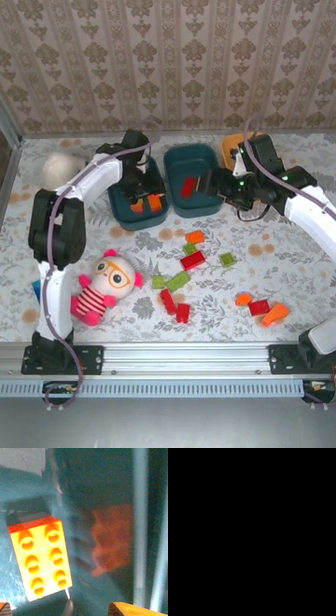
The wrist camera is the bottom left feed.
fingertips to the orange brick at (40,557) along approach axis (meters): 0.032
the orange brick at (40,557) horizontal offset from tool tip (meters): 0.012 left
